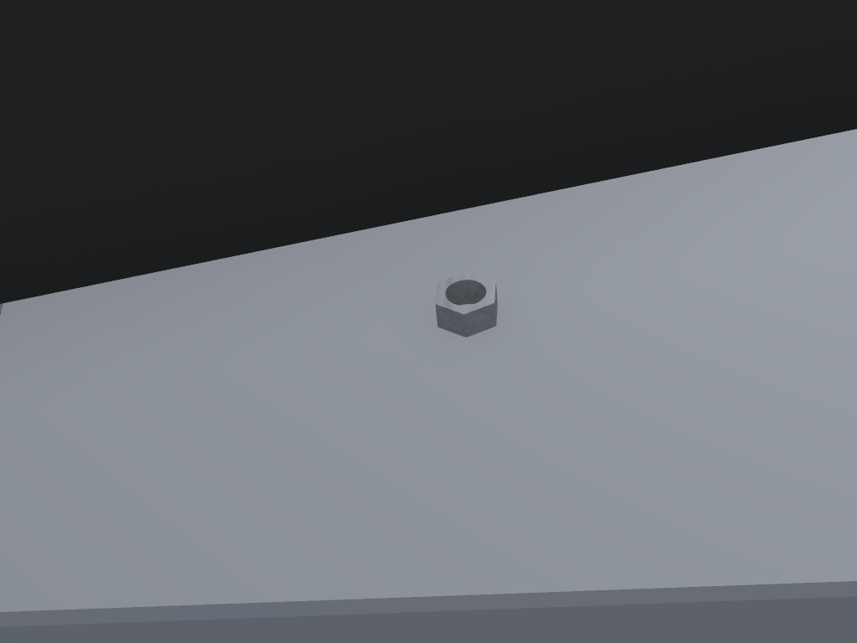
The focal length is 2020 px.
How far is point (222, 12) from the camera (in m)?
0.425
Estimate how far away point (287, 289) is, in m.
0.454
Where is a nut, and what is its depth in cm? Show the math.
Position in the image: (463, 295)
Edges: (436, 306), (496, 302)
Span in pixels = √((496 − 436)² + (306 − 302)²) = 60 px
Actual span ≈ 1.3 cm
Depth = focal length × actual span / span in pixels = 2020 × 1.3 / 60 = 43.8 cm
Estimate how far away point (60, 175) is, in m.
0.441
